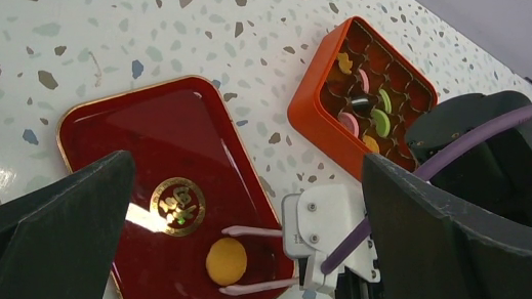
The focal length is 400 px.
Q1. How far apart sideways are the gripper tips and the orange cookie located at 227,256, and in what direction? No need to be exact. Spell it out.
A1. left three centimetres

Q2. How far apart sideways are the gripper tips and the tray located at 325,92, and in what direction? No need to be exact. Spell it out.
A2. right eight centimetres

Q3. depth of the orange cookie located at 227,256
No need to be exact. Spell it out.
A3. thirty-eight centimetres

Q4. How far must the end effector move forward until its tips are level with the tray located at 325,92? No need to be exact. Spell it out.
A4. twenty-six centimetres

